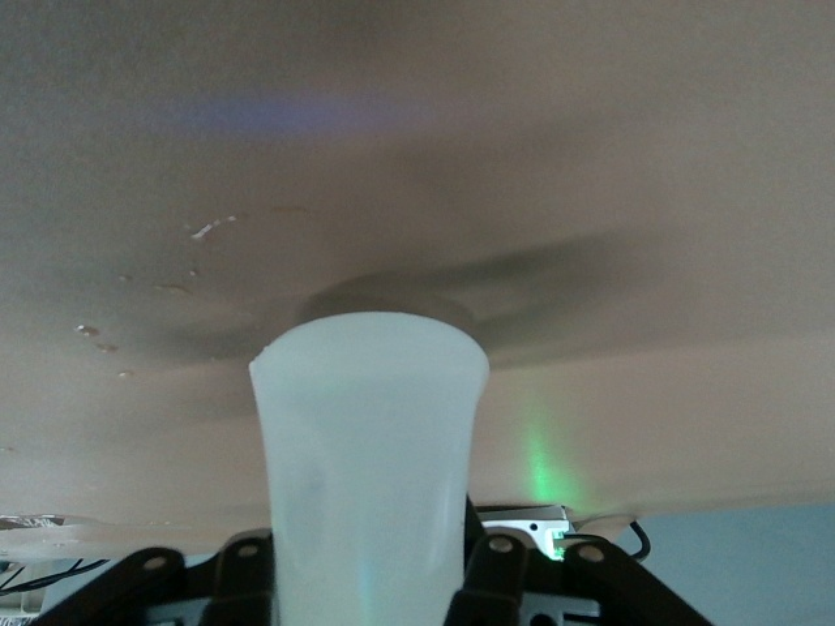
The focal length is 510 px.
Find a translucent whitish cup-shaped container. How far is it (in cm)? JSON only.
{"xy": [367, 397], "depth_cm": 11.5}
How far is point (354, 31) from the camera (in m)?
0.071
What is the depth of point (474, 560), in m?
0.108
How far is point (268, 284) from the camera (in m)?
0.128
